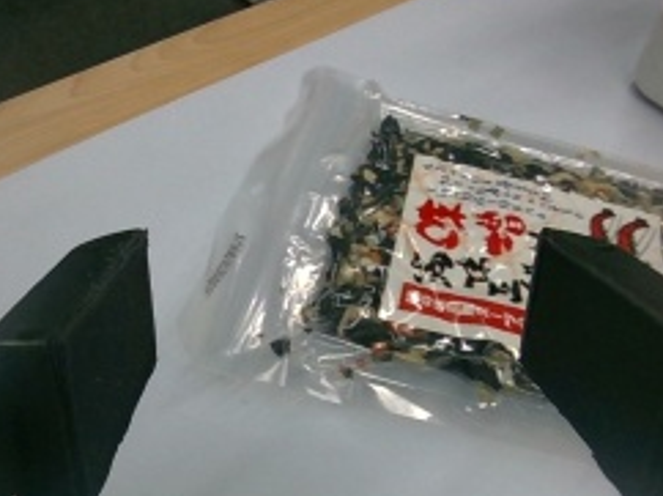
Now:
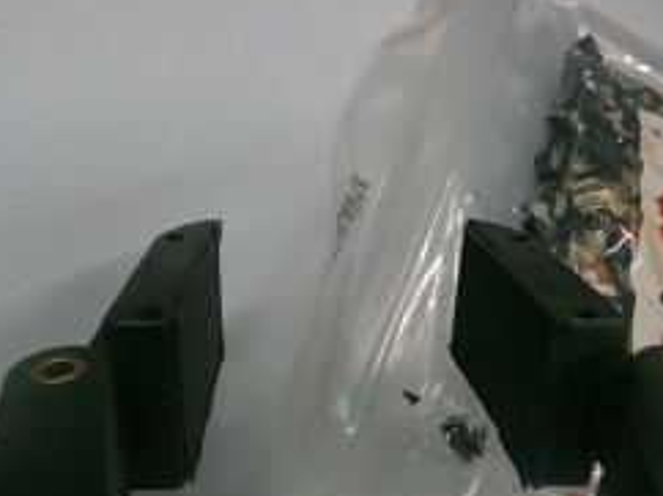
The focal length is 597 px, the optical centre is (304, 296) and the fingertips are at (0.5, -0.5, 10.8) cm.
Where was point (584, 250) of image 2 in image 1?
[363, 246]
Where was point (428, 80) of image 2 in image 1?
[280, 170]
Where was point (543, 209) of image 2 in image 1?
[338, 230]
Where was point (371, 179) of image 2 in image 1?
[244, 235]
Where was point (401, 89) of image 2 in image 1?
[265, 180]
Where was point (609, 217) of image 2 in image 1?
[380, 225]
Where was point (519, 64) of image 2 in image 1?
[341, 146]
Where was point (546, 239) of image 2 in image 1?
[339, 245]
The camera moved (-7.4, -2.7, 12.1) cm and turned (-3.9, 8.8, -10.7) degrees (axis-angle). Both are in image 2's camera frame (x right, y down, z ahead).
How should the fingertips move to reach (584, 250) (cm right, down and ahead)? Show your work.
Same point in image 1: (363, 246)
Lens distortion: small
With the camera's turn undone = (363, 246) rotated by (3.9, -8.8, 10.7) degrees = (284, 209)
Parallax in x = 284 - 584 = -300 px
Pixels from centre = 284 - 304 = -20 px
Depth = (focal length · move right - pixels from centre · move ahead) / parallax = (597 · (-7.4) - (-20) · 12.1) / (-300) = (-4417.8 - (-242)) / (-300) = -4175.8 / (-300) = 13.9 cm
Right of the camera = (x - centre x) · depth / focal length = (584 - 304) · 13.9 / 597 = 6.5 cm
Down from the camera = (y - centre y) · depth / focal length = (250 - 296) · 13.9 / 597 = -1.1 cm
From the fingertips = (right, down, depth) - fingertips = (6.5, -1.1, 13.9) - (0.5, -0.5, 10.8) = (6.0, -0.6, 3.1) cm
Between the fingers? no
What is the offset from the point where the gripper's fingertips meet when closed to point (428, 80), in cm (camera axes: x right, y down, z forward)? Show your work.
Same point in image 1: (280, 170)
Lens distortion: small
With the camera's turn undone = (280, 170) rotated by (3.9, -8.8, 10.7) degrees = (215, 114)
Parallax in x = 215 - 428 = -213 px
Pixels from centre = 215 - 304 = -89 px
Depth = (focal length · move right - pixels from centre · move ahead) / parallax = (597 · (-7.4) - (-89) · 12.1) / (-213) = (-4417.8 - (-1076.9)) / (-213) = -3340.9 / (-213) = 15.7 cm
Right of the camera = (x - centre x) · depth / focal length = (428 - 304) · 15.7 / 597 = 3.3 cm
Down from the camera = (y - centre y) · depth / focal length = (80 - 296) · 15.7 / 597 = -5.7 cm
From the fingertips = (right, down, depth) - fingertips = (3.3, -5.7, 15.7) - (0.5, -0.5, 10.8) = (2.8, -5.2, 4.9) cm
Between the fingers? no
